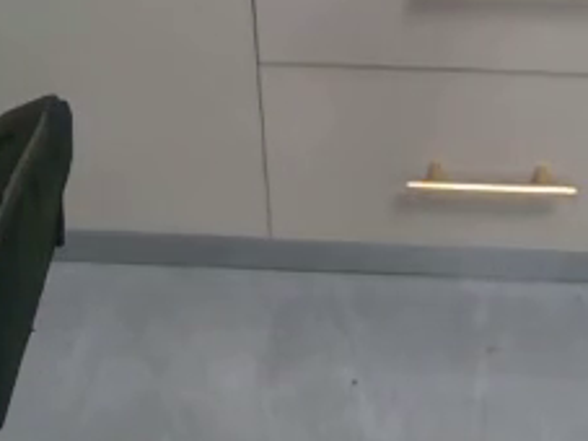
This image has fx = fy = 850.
(1) Which is the closer of the two, pixel (x=301, y=24) or pixel (x=565, y=188)?
Solution: pixel (x=301, y=24)
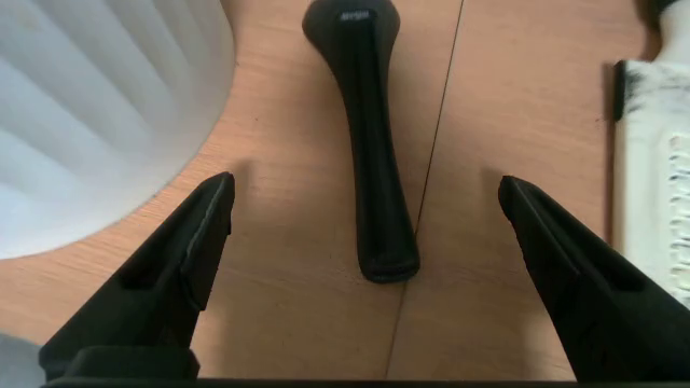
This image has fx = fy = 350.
(2) Which is the closer of the two, pixel (x=629, y=66) or the wooden countertop located at (x=291, y=281)?
Solution: wooden countertop located at (x=291, y=281)
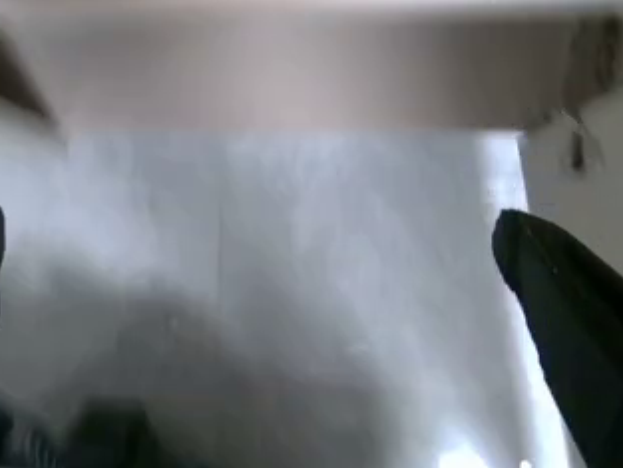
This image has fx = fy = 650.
(3) Which is the closer of the two, pixel (x=263, y=401) or pixel (x=52, y=6)?
Solution: pixel (x=52, y=6)
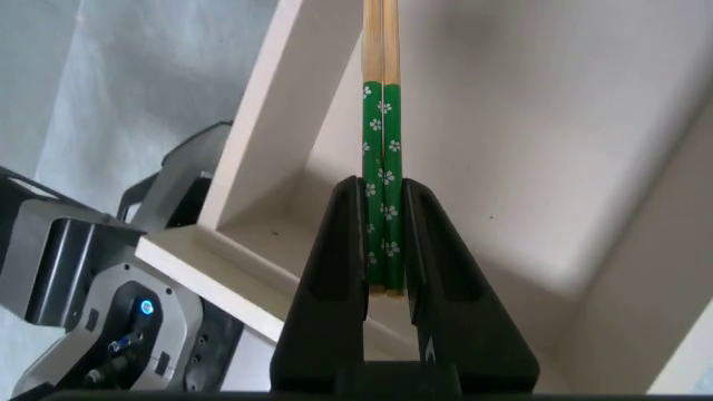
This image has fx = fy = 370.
(4) Which is the closer of the two, pixel (x=41, y=93) or pixel (x=655, y=219)?
Solution: pixel (x=655, y=219)
